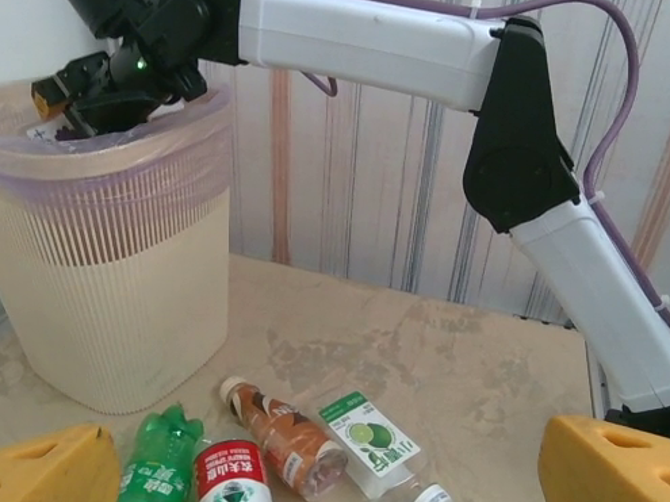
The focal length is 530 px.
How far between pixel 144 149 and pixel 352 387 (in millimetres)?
350

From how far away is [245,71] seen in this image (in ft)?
2.527

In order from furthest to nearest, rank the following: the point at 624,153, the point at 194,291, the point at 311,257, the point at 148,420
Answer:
the point at 311,257
the point at 624,153
the point at 194,291
the point at 148,420

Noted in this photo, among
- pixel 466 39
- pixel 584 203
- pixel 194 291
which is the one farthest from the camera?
pixel 194 291

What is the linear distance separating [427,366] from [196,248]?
312mm

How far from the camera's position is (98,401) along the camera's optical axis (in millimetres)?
546

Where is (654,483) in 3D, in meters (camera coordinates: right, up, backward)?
(0.040, -0.029, -0.067)

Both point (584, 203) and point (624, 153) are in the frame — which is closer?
point (584, 203)

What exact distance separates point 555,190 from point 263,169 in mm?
553

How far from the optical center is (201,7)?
0.366 metres

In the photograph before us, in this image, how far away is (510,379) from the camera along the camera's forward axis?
2.081ft

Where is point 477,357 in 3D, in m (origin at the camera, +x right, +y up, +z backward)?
(0.177, -0.133, -0.664)

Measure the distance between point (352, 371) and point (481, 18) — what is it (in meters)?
0.416

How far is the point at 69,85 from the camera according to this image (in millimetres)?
461

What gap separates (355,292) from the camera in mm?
771

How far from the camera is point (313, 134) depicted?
784 mm

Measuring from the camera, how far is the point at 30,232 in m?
0.428

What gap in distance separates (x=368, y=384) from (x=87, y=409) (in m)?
0.312

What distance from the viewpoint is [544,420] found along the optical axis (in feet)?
1.914

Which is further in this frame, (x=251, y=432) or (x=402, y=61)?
(x=251, y=432)

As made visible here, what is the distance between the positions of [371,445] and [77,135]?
0.384 meters

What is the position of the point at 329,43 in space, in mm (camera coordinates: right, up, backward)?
(-4, 143, -363)
